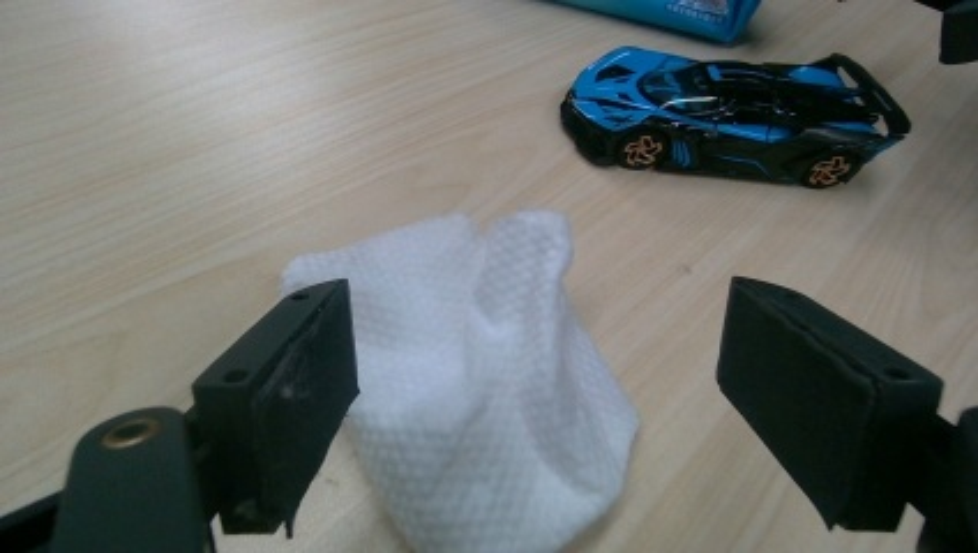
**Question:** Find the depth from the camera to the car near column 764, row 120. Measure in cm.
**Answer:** Roughly 22.2 centimetres.

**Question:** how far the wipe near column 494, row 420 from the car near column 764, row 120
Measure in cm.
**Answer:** Roughly 18.6 centimetres.

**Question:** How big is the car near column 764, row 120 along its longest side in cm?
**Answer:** Roughly 15.5 centimetres.

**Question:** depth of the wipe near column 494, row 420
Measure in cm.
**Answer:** Roughly 12.9 centimetres.

